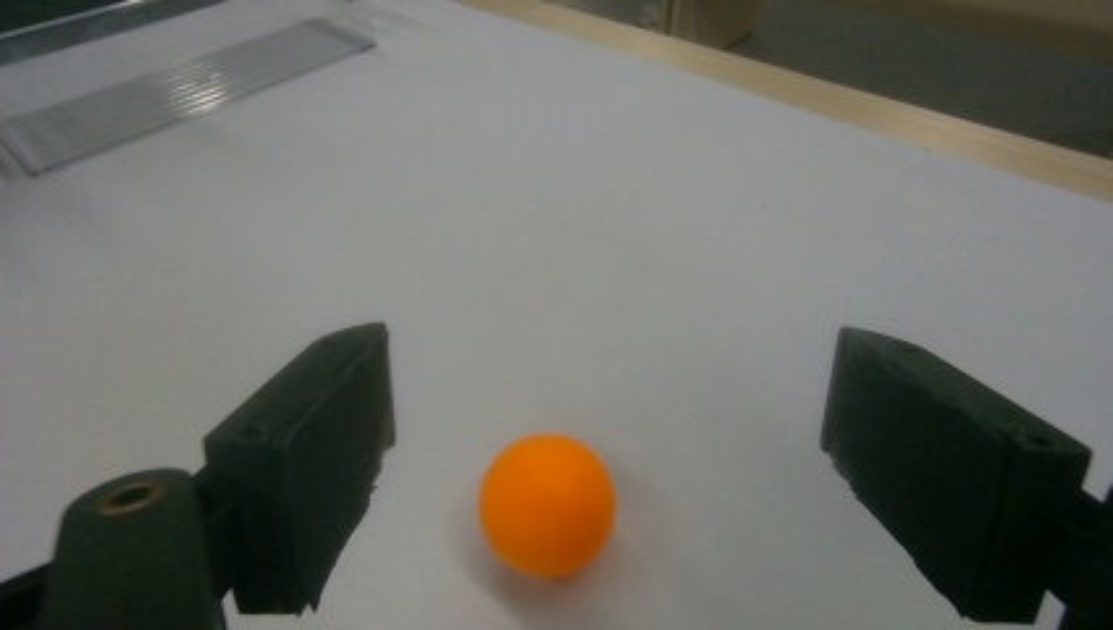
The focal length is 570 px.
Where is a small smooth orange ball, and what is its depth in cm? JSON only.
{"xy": [547, 492], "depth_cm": 15.9}
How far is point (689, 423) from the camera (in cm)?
21.4
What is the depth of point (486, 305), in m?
0.26
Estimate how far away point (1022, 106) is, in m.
1.46
